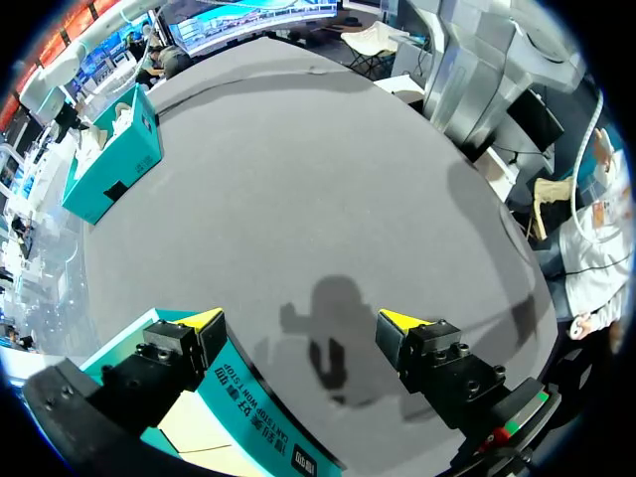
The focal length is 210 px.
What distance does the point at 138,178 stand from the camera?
385mm

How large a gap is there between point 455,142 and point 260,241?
0.842 meters

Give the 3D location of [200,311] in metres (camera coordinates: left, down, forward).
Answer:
(0.179, 0.118, 0.290)

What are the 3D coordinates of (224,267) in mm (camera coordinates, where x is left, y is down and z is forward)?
(139, 48, 313)

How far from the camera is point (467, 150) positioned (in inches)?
26.00

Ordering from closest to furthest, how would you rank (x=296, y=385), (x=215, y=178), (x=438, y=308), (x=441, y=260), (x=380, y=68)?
(x=296, y=385), (x=438, y=308), (x=441, y=260), (x=215, y=178), (x=380, y=68)

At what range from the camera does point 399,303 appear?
0.940ft

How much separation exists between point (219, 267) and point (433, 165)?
1.486ft

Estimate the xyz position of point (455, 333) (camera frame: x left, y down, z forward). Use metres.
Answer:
(-0.057, 0.038, 0.063)

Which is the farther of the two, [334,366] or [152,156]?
[152,156]

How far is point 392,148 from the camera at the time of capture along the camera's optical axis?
0.380 meters

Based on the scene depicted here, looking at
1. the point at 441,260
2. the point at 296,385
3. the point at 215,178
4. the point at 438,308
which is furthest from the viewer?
the point at 215,178

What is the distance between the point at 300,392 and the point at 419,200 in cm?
37.5

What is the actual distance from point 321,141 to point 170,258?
0.367 m

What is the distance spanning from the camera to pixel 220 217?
0.342 meters

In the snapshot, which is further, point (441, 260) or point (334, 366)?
point (441, 260)

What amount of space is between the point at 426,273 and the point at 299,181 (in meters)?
0.266

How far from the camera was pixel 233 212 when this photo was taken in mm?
345

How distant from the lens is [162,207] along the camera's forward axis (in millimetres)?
356

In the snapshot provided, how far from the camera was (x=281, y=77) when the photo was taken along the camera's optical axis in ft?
1.607

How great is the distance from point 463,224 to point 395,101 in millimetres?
357

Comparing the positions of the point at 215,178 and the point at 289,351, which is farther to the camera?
the point at 215,178

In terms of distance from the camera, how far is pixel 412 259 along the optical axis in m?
0.307
